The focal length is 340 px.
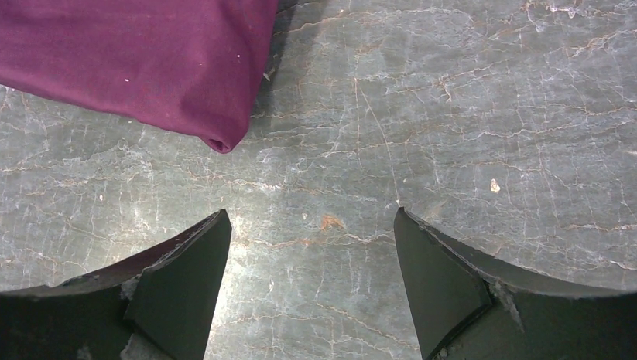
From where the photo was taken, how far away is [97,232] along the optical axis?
295 mm

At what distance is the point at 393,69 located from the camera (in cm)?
27.3

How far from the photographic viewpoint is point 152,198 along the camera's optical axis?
291 mm

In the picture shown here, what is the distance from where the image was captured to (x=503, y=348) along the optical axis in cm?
6.6

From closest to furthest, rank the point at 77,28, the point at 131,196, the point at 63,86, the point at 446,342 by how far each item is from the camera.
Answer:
the point at 446,342, the point at 63,86, the point at 77,28, the point at 131,196

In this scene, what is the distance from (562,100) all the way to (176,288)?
28.5 centimetres

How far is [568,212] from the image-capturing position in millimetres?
236

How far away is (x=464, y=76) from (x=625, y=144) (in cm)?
11.9

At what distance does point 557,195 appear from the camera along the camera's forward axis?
239 mm

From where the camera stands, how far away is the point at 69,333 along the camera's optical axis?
54 millimetres

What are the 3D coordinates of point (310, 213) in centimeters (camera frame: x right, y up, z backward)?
(-0.6, -2.7, -26.6)

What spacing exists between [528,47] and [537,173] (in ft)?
0.326

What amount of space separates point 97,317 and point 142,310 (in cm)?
1.6

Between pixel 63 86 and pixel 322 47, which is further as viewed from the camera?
pixel 322 47

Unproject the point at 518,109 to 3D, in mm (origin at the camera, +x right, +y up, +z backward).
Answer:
(151, 54, -253)

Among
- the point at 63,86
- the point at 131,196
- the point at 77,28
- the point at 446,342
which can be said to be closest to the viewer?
the point at 446,342

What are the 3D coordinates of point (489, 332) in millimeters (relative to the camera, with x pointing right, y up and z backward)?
(36, -32, -70)

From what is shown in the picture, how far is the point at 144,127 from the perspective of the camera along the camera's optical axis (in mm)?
304

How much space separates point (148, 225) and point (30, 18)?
19.1 cm

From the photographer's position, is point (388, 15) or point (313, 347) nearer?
point (313, 347)

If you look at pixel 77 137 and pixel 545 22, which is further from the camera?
pixel 77 137

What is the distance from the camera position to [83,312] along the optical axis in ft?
0.181

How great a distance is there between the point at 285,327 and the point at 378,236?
0.099 metres
